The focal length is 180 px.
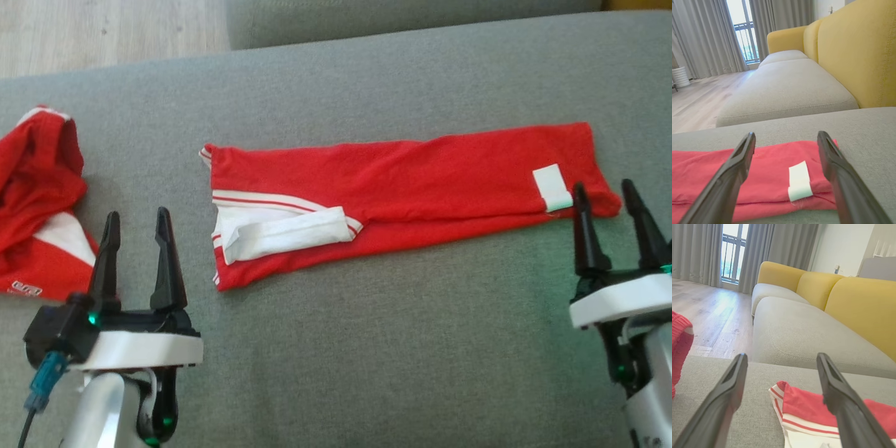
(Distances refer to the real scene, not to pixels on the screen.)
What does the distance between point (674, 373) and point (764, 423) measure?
5.41 inches

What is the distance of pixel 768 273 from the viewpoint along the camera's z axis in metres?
2.63

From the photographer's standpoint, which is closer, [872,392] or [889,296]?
[872,392]

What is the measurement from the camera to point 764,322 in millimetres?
890

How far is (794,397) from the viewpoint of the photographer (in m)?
0.23

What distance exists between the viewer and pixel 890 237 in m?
1.70

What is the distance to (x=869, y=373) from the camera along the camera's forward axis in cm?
62.6

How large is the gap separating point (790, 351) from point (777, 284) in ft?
7.41

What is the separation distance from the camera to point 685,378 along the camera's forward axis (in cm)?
27.8

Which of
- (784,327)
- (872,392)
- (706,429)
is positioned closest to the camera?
(706,429)

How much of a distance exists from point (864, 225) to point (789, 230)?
1.78 m

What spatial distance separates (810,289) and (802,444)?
2.03 meters

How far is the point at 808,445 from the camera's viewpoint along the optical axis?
191 mm

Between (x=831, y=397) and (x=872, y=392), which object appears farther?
(x=872, y=392)

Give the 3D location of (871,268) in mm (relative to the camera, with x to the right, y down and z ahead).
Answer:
(787, -610, 1629)

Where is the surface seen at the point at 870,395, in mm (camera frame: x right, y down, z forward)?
(174, 120, 349)

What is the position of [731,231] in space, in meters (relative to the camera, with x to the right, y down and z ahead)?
(-0.953, -1.896, 3.254)

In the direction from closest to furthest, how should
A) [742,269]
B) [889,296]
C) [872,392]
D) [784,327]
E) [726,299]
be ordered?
[872,392] → [784,327] → [889,296] → [726,299] → [742,269]

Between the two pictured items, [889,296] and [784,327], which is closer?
[784,327]

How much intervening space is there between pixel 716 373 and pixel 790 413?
160mm

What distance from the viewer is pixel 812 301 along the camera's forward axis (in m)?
1.94

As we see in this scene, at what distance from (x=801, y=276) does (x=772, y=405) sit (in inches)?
102.37

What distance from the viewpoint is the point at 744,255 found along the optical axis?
328.5 centimetres
